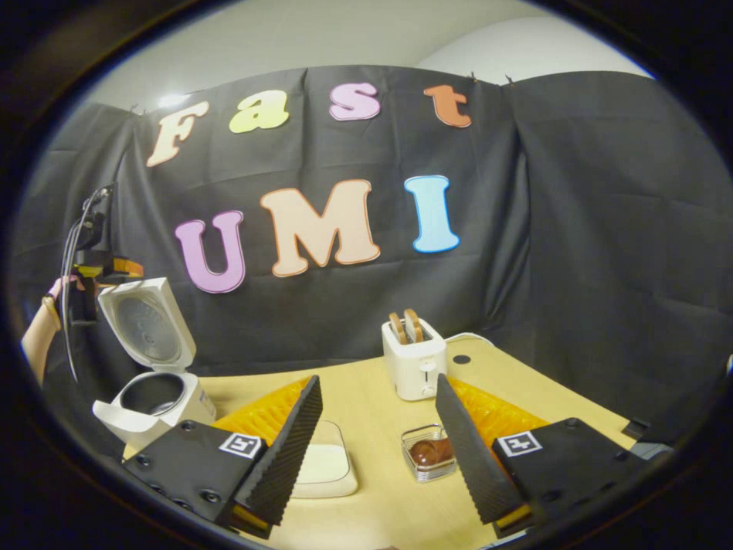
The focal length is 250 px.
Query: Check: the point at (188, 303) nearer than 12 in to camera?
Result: No.
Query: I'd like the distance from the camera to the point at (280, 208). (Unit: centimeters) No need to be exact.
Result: 74 cm.
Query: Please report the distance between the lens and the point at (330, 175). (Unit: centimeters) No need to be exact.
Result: 75 cm.
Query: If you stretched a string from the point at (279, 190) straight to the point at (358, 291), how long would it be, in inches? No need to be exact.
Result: 18 in.
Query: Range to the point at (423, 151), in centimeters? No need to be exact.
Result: 78 cm.
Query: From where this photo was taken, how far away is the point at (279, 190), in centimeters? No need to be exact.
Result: 73 cm.
